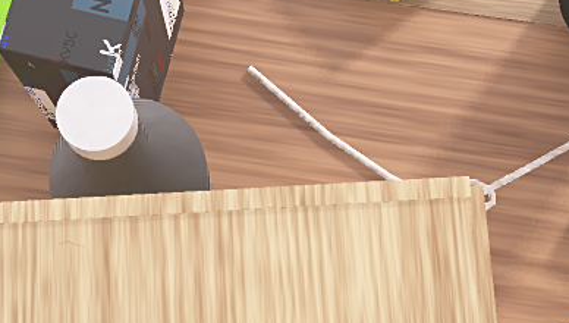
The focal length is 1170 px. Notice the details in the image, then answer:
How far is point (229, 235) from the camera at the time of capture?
298 millimetres

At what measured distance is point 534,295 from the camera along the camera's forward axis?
747 mm

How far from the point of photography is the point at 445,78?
2.547 feet

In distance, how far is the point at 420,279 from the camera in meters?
0.297

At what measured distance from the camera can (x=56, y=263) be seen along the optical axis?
0.296 metres

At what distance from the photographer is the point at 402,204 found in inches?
11.84

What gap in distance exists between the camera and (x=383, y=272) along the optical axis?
29.7 centimetres

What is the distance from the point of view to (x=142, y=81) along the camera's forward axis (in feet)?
2.256
